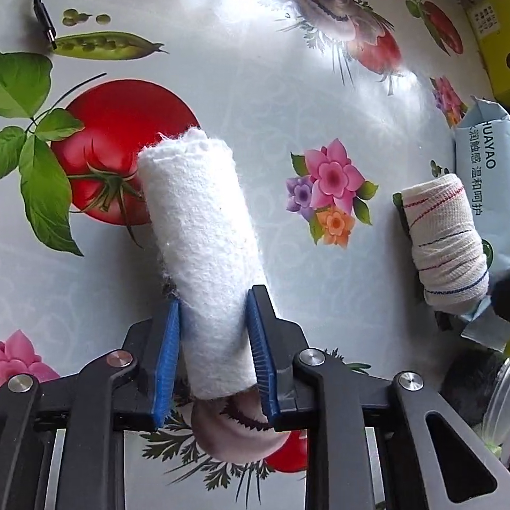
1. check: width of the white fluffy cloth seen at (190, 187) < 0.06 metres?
yes
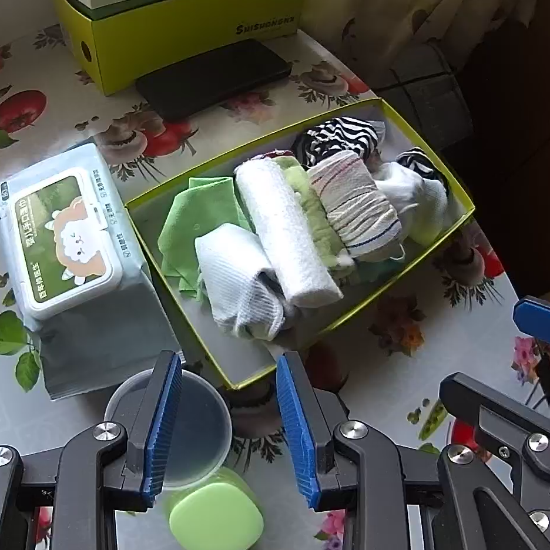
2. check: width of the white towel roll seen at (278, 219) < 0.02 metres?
no
